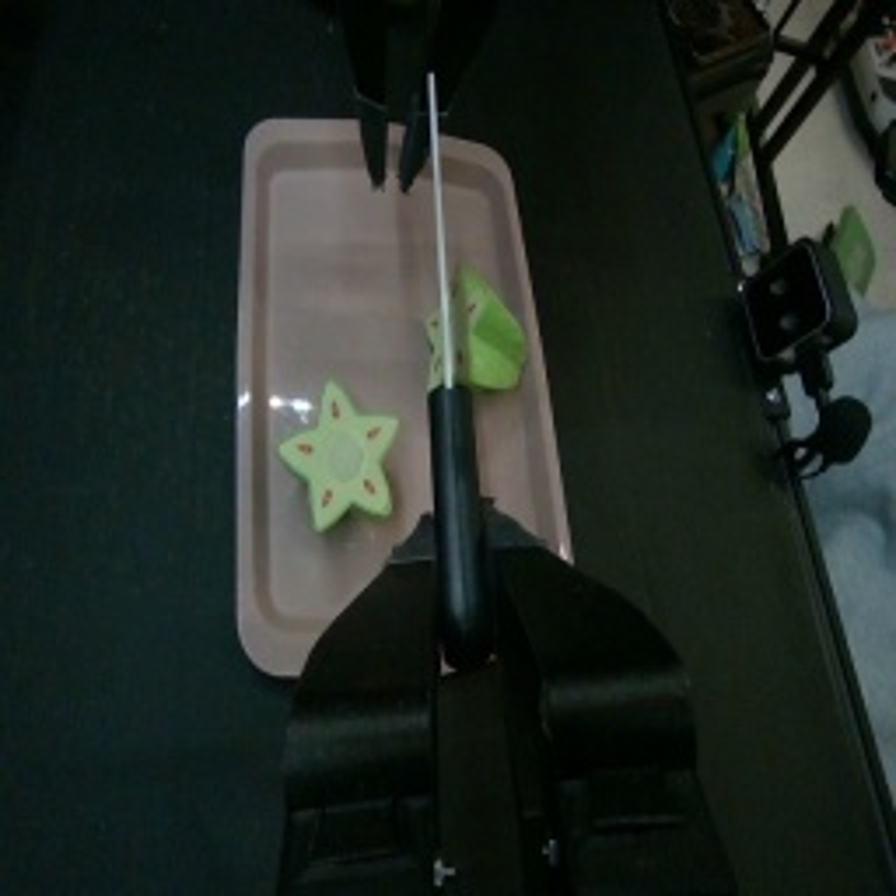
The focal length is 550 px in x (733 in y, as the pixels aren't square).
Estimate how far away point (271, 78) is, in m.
0.31
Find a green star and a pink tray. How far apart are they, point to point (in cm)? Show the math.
Green star: at (344, 456), depth ≈ 22.4 cm
Pink tray: at (281, 211), depth ≈ 28.3 cm
Difference across the image ≈ 10.5 cm
Depth difference = 28.3 − 22.4 = 5.9 cm
Straight-line distance = √(difference across the image² + depth difference²) = √(10.5² + 5.9²) = 12.0 cm
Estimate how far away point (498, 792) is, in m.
0.23
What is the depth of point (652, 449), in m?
0.29
